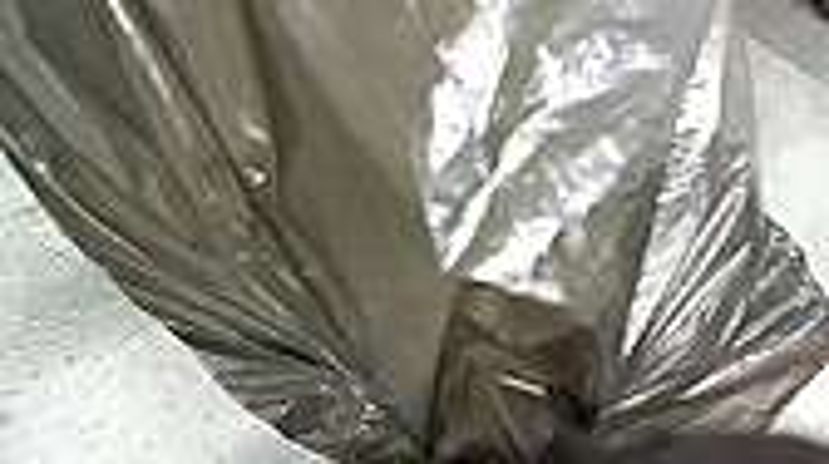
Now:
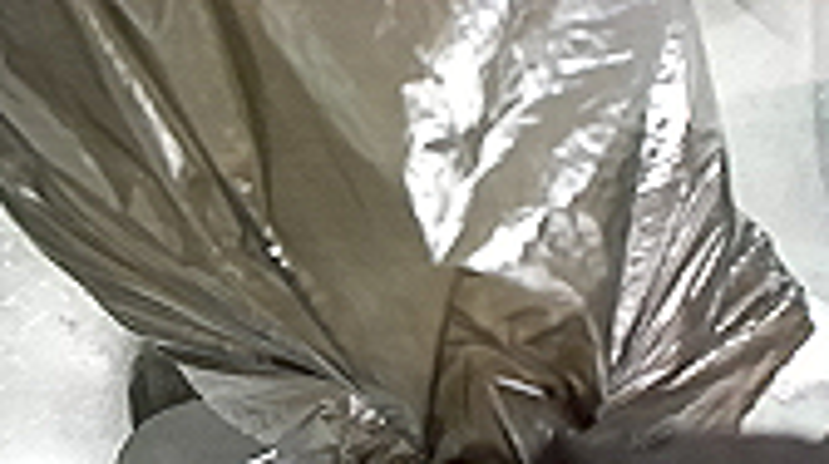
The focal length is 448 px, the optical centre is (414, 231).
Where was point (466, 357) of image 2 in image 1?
moved
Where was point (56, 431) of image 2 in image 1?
out of view
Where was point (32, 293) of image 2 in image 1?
out of view
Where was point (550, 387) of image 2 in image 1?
moved
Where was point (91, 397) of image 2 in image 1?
out of view
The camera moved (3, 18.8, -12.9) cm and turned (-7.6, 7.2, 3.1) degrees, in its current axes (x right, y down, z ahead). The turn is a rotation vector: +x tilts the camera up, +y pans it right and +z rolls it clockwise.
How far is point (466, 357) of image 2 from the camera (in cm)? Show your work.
Match in image 1: it moved, so can't triangulate
Depth by eye ≈ 13.1 cm
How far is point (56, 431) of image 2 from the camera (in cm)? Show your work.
Match in image 1: out of view, so can't triangulate
Depth by eye ≈ 51.4 cm
